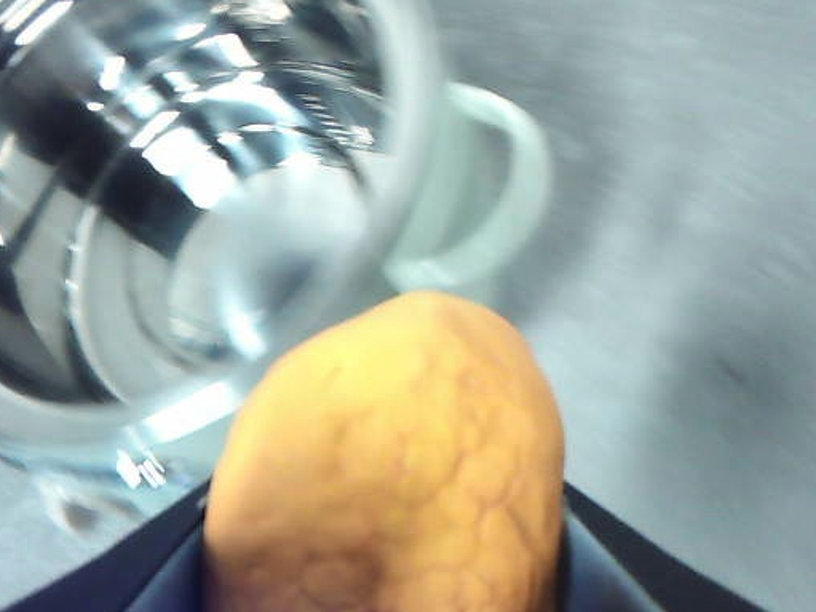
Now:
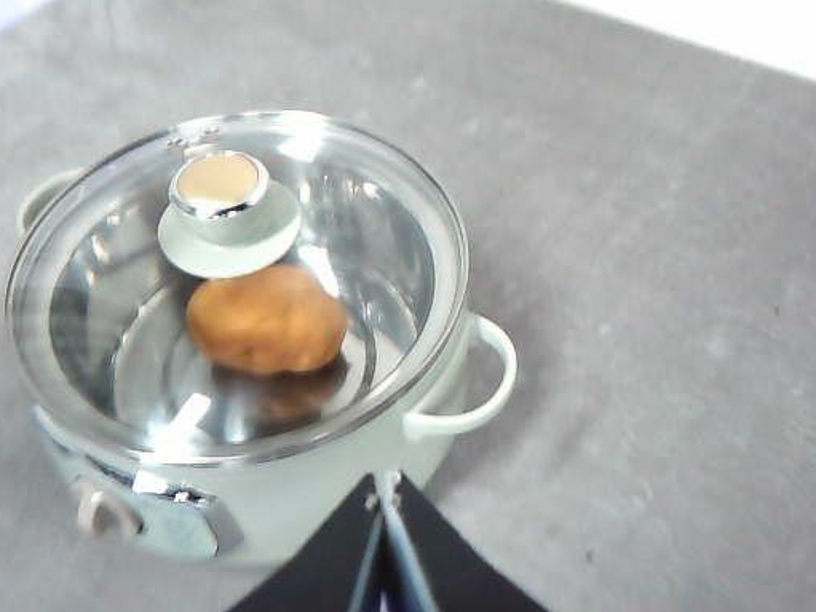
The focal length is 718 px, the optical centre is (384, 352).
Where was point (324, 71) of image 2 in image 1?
out of view
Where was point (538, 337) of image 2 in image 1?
[589, 86]
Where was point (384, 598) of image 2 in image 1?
on the gripper
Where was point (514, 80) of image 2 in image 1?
out of view
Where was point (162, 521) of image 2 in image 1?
[148, 501]
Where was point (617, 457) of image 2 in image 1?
[737, 217]
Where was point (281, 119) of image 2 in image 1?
out of view
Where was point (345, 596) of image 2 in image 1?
on the gripper
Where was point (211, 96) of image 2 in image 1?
out of view
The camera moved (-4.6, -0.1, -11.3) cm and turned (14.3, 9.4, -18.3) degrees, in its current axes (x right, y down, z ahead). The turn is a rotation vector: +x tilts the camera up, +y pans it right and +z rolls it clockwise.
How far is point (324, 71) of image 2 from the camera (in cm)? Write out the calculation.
Match in image 1: out of view, so can't triangulate
Depth by eye ≈ 71.2 cm
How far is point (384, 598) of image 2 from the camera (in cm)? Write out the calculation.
Match in image 1: it moves with the camera, so can't triangulate
Depth by eye ≈ 12.0 cm
